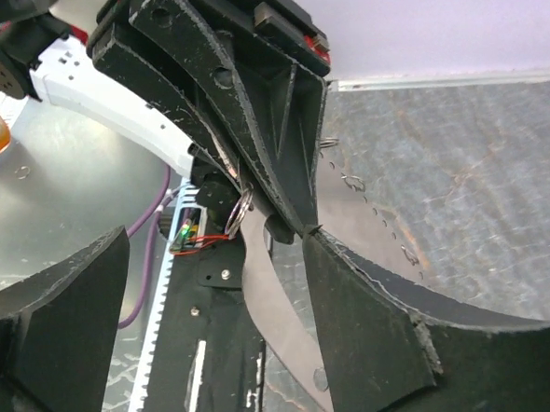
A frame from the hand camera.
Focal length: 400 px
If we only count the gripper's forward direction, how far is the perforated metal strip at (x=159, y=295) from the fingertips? 4.6 in
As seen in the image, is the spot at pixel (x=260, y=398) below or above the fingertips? below
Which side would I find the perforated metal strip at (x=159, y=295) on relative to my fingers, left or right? left
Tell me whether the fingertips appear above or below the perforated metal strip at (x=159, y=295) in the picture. above
